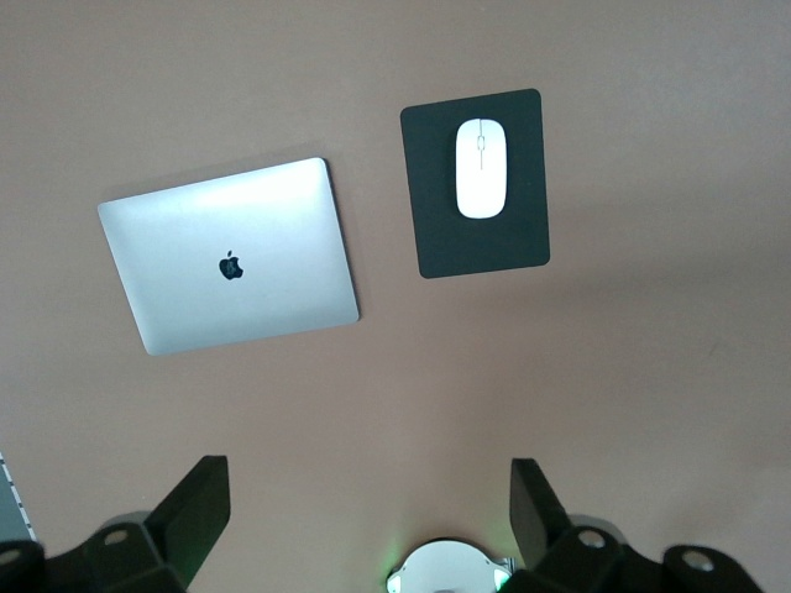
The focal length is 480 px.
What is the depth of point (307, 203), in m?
0.59
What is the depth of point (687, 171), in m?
0.56
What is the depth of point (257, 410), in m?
0.68
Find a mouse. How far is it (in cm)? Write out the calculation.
Pixel: (482, 169)
Endpoints: (481, 119), (481, 218)
Apparent size = 218 - 119 = 99 px
Physical size ≈ 11.3 cm
Distance = focal length · physical size / apparent size = 480 · 11.3 / 99 = 54.8 cm
